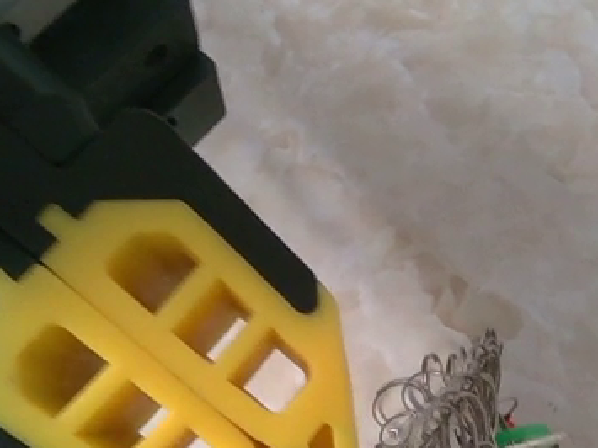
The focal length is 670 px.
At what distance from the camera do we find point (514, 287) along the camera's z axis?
0.275 m

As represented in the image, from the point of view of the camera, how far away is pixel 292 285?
0.349ft

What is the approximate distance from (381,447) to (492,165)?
143 mm

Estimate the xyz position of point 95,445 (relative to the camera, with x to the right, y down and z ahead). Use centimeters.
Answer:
(-2.9, 3.2, 9.6)

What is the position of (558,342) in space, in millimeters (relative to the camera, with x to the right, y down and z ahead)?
(104, 47, 255)

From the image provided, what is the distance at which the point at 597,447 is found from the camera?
22.9 centimetres

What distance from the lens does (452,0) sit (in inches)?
15.04

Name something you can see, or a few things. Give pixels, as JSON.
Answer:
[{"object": "green tag", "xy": [529, 433]}]

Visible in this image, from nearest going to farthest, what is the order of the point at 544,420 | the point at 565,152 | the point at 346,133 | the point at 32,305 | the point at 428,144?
the point at 32,305, the point at 544,420, the point at 565,152, the point at 428,144, the point at 346,133

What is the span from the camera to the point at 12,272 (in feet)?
0.307

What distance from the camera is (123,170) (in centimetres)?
9.9

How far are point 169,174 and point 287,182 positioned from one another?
0.249 metres

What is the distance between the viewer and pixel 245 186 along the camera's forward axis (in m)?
0.358

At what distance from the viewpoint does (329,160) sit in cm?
34.8

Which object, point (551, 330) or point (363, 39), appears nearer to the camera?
point (551, 330)

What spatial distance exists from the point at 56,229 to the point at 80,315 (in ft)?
0.040

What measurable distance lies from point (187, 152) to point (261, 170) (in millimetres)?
258

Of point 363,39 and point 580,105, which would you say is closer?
point 580,105
